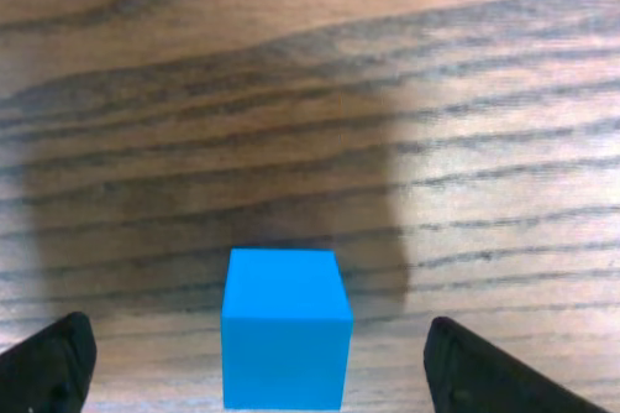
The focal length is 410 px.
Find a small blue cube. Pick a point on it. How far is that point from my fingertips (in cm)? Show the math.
Where the fingertips would meet: pixel (258, 337), depth: about 9.9 cm
Small blue cube: pixel (285, 313), depth: about 7.8 cm
Ahead = object depth - fingertip depth = 7.8 - 9.9 = -2.1 cm
Right of the fingertips: about 0.5 cm
Down from the fingertips: about -1.1 cm
Distance = sqrt(ahead^2 + right^2 + down^2) = sqrt((-2.1)^2 + 0.5^2 + (-1.1)^2) = 2.4 cm
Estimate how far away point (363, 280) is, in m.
0.102
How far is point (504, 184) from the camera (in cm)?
9.2
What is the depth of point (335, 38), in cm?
8.0
